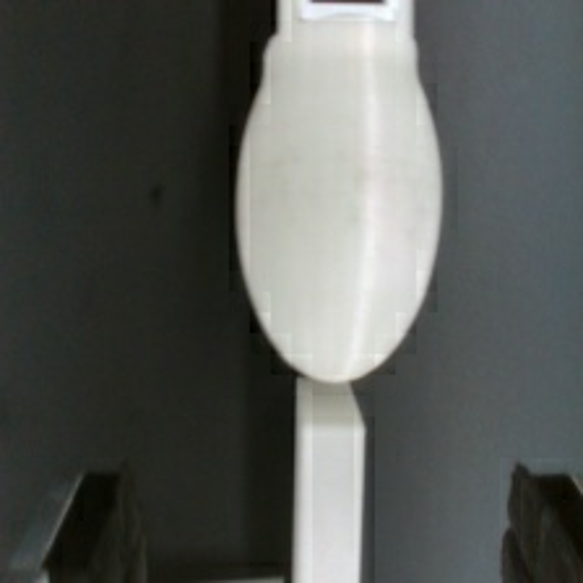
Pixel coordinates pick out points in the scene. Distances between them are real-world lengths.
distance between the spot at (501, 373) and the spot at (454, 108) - 6.5 cm
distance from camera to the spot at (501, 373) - 17.0 cm
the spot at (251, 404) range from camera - 16.3 cm
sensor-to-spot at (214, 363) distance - 16.0 cm
